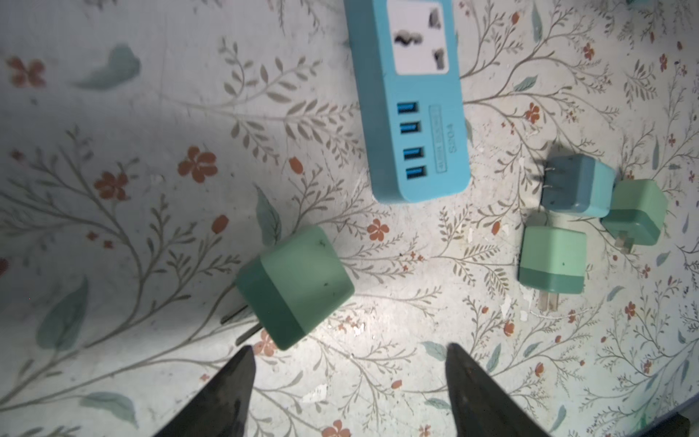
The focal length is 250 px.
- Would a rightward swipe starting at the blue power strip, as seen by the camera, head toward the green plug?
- no
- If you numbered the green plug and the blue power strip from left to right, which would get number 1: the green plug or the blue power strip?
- the green plug
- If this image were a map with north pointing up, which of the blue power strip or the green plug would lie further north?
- the blue power strip
